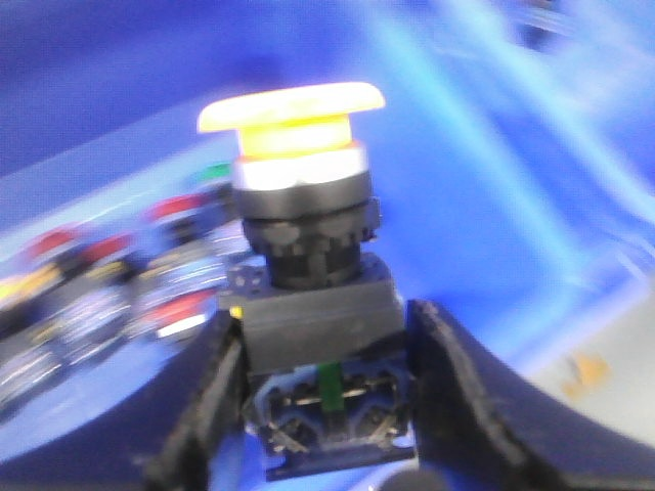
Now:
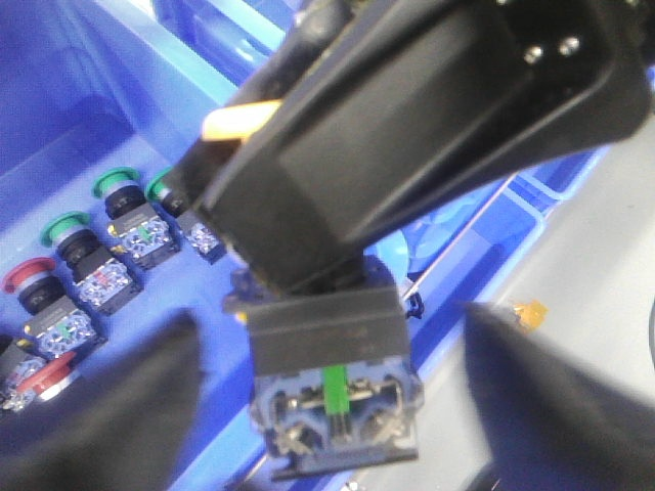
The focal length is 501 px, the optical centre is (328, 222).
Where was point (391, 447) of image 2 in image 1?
moved
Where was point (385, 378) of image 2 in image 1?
moved
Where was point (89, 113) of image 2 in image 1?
[254, 70]
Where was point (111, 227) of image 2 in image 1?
hidden
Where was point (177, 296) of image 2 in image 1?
hidden
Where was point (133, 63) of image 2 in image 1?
[333, 34]
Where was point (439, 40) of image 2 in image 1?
out of view
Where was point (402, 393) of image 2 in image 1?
moved
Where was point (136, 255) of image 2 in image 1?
hidden
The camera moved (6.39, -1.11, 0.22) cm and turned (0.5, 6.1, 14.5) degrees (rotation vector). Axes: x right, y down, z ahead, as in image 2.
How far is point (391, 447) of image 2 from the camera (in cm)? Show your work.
In image 1: it moved, so can't triangulate
Depth by eye ≈ 11.0 cm
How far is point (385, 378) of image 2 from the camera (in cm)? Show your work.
In image 1: it moved, so can't triangulate
Depth by eye ≈ 10.7 cm
